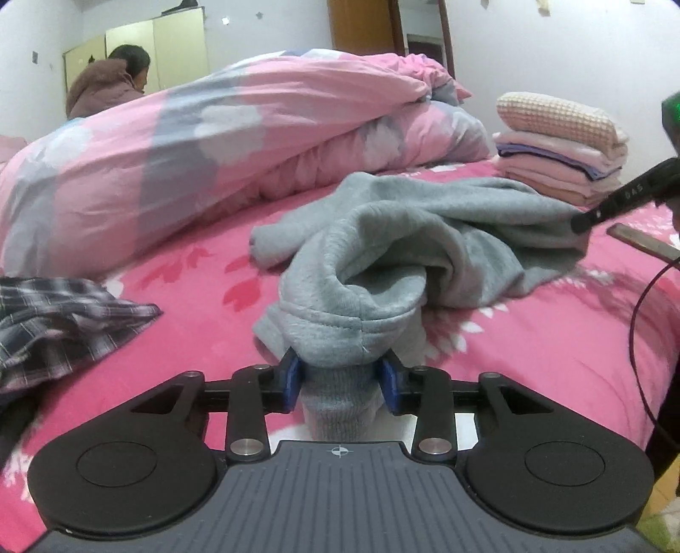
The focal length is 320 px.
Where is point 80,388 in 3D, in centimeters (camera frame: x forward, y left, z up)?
(21.5, 25.0, -10.3)

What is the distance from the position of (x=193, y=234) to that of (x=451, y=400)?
23.12 inches

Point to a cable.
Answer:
(631, 336)

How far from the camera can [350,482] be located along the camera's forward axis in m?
0.053

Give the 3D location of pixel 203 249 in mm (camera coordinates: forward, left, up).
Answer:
(499, 231, 52)

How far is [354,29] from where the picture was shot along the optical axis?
1971 millimetres

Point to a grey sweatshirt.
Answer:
(429, 238)

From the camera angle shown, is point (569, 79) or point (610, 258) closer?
point (610, 258)

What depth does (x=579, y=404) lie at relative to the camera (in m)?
0.157

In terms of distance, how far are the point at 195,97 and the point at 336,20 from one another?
2261 millimetres

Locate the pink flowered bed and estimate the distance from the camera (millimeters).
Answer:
[531, 340], 222 millimeters

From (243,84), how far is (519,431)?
610 millimetres

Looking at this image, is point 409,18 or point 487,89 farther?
point 409,18

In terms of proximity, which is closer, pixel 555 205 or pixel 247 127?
pixel 555 205

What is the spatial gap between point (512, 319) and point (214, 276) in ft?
1.175

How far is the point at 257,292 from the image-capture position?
0.351 meters

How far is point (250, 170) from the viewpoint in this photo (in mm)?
555

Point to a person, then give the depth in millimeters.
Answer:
(111, 85), 668 millimeters

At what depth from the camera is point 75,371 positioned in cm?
23.6

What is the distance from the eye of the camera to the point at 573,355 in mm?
196

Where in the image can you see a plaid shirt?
(55,315)

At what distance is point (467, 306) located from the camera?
26.5cm
